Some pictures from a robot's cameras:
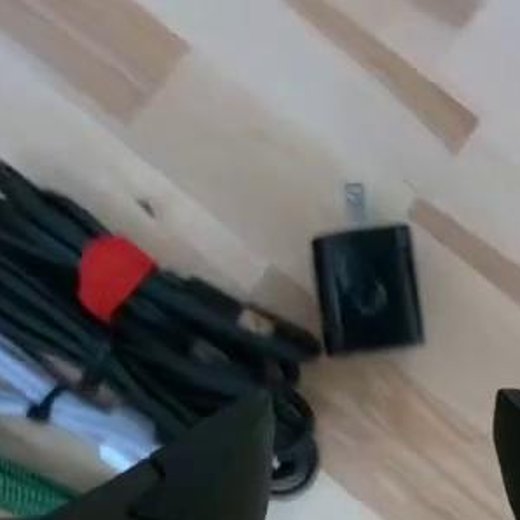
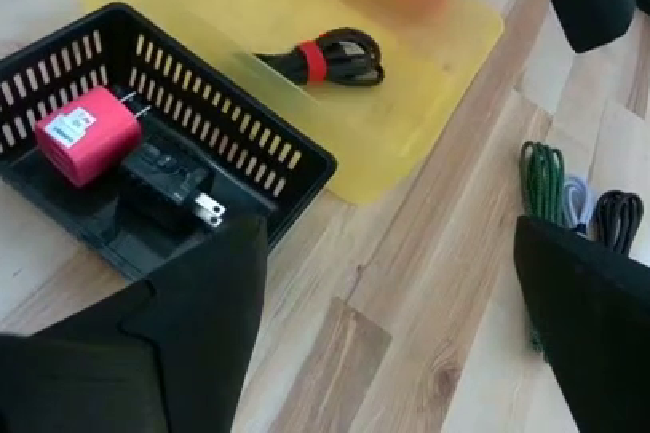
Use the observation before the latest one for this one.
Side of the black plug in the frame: right.
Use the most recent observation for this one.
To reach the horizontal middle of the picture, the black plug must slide right.
